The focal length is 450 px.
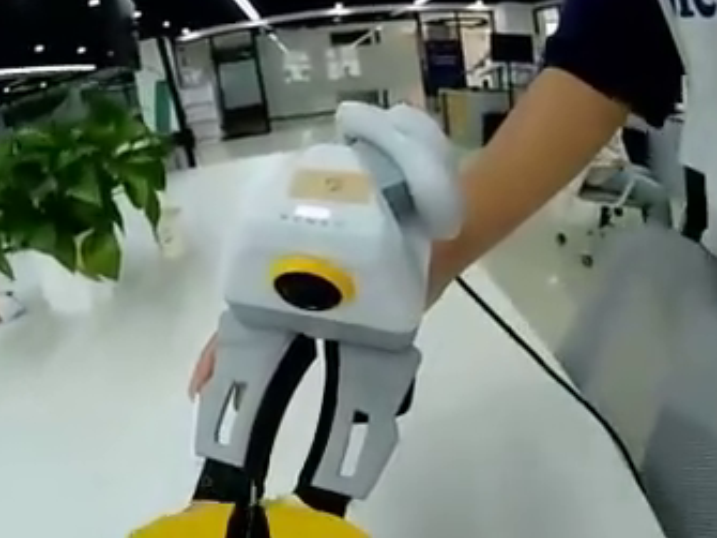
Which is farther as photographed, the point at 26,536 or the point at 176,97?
the point at 176,97

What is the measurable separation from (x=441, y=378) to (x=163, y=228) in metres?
0.572

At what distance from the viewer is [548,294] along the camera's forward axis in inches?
85.84

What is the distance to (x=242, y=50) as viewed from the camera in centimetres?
535.4

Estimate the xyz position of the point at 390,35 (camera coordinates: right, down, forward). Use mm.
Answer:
(595, -3123, 5543)

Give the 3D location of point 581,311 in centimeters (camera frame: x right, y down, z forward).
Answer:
(24.6, 4.0, 44.7)

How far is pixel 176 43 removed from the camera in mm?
5150

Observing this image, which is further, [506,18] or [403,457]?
[506,18]

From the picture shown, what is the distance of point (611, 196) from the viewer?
2.197 m

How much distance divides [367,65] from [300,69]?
88.7 centimetres

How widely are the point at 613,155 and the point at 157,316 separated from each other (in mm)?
2357

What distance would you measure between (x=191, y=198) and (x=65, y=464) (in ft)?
3.352

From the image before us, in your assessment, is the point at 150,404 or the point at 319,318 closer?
the point at 319,318

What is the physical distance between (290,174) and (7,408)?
0.488 meters

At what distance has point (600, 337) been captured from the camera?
0.417m

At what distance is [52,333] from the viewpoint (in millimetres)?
549

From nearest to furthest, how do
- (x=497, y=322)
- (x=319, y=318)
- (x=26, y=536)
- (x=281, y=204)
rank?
(x=281, y=204)
(x=319, y=318)
(x=26, y=536)
(x=497, y=322)

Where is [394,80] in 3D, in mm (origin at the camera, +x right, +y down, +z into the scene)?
(599, -2524, 5753)

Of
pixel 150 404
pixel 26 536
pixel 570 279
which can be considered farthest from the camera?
pixel 570 279

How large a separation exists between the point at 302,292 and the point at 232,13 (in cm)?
621.3

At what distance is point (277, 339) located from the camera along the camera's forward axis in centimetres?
17.9

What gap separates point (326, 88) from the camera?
568.0cm

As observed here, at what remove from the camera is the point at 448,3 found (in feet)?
17.897
